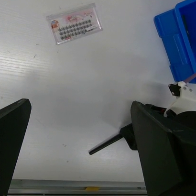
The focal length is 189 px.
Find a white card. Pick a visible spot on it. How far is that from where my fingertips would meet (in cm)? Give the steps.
Where the fingertips would meet: pixel (79, 104), depth ≈ 14.9 cm
White card: pixel (75, 24), depth ≈ 42.6 cm
Ahead = object depth - fingertip depth = 42.6 - 14.9 = 27.7 cm
Right of the fingertips ≈ -2.1 cm
Down from the fingertips ≈ -15.0 cm
Total distance = √(ahead² + right² + down²) = √(27.7² + (-2.1)² + (-15.0)²) = 31.6 cm
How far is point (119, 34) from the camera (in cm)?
45.8
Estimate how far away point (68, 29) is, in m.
0.422
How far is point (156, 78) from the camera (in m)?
0.493
